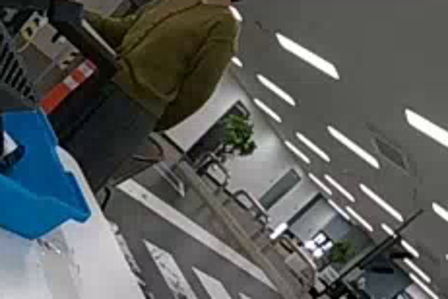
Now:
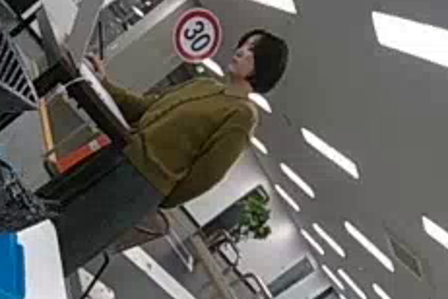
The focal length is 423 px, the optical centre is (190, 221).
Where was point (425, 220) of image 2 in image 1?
[409, 113]
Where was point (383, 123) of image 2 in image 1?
[360, 17]
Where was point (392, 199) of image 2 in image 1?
[374, 95]
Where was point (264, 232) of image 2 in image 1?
[249, 147]
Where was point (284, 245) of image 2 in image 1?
[269, 159]
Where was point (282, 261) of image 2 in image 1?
[269, 175]
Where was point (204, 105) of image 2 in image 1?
[186, 19]
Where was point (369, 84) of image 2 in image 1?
out of view
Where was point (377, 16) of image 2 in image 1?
out of view
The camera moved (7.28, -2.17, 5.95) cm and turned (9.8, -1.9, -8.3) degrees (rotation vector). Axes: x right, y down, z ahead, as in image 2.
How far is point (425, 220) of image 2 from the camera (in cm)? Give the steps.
Same point in image 1: (409, 113)
Lens distortion: small
With the camera's turn undone = (409, 113) rotated by (-9.8, 1.9, 8.3) degrees = (430, 219)
Parallax in x = 430 - 425 = 5 px, too small to triangulate
Estimated depth ≈ 441.9 cm
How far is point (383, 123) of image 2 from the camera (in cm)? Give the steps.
Same point in image 1: (360, 17)
Lens distortion: small
With the camera's turn undone = (360, 17) rotated by (-9.8, 1.9, 8.3) degrees = (387, 123)
Parallax in x = 387 - 383 = 4 px, too small to triangulate
Estimated depth ≈ 398.9 cm
